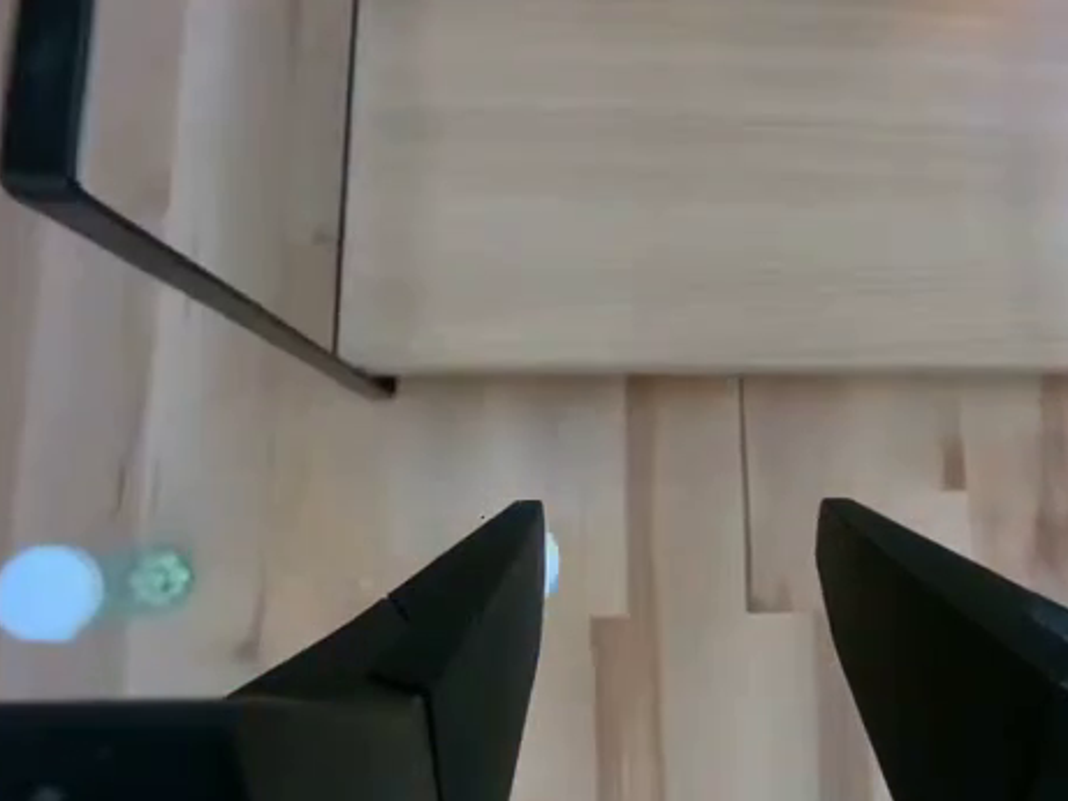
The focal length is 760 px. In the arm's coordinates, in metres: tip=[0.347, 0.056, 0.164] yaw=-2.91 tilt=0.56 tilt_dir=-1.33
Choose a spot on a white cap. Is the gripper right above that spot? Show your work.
White cap: pixel (47, 591)
Where the gripper would land: (658, 555)
Gap right in the image ≈ -0.174 m
Gap up in the image ≈ -0.011 m
Image right, in the arm's axes = (cos(yaw), sin(yaw)) = (cos(-2.91), sin(-2.91)) = (-0.973, -0.230)
Image up, in the arm's axes = (-sin(yaw), cos(yaw)) = (0.230, -0.973)
Move = gap right * image right + gap up * image up = -0.174 * (-0.973, -0.230) + (-0.011) * (0.230, -0.973) = (0.167, 0.051) m
Target = tip + move = (0.347, 0.056) + (0.167, 0.051) = (0.514, 0.107) m
Length of the move = sqrt(0.167^2 + 0.051^2) = 0.175 m
Lined up (within 0.02 m)? 0.175 >= 0.02, so no
